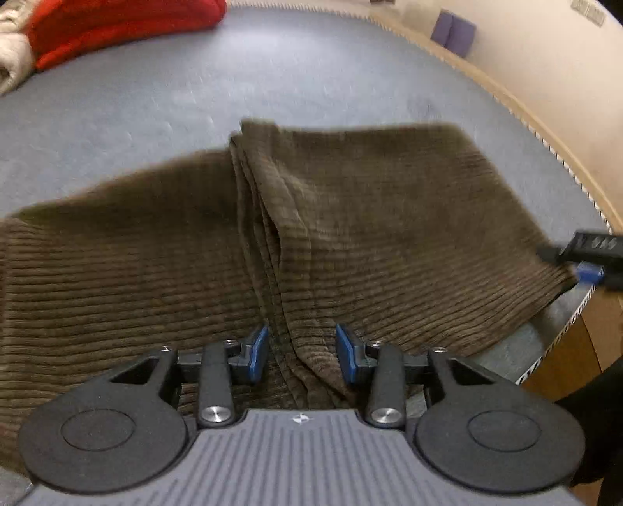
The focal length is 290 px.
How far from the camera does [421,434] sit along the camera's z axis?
52 mm

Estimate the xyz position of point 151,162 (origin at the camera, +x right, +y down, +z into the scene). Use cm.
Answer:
(-14.5, -9.2, 24.1)

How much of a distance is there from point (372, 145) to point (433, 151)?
7.0cm

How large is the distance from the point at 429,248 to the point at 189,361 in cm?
17.9

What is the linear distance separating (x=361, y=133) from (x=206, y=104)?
0.211 meters

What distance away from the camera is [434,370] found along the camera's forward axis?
81mm

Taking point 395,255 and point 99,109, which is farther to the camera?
point 99,109

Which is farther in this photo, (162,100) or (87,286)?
(162,100)

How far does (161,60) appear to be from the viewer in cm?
41.4

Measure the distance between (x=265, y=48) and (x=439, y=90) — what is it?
0.413 metres

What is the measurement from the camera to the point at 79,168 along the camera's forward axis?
0.222 m

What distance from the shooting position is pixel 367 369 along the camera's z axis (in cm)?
9.6

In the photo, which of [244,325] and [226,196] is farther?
[226,196]

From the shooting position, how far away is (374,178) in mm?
220

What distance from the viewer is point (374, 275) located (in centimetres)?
18.0

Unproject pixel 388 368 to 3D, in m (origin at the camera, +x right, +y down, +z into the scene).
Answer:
(0.027, 0.034, 0.084)

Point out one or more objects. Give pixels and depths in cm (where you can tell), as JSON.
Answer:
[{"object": "grey bench", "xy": [272, 78], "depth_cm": 39.6}, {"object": "pale cloth", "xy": [12, 58]}]

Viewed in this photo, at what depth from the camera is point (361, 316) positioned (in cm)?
16.3
